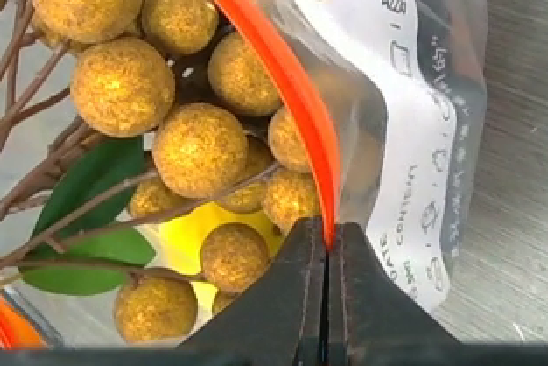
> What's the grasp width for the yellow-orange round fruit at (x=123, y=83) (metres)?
0.025 metres
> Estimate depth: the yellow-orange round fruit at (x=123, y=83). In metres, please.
0.174 metres
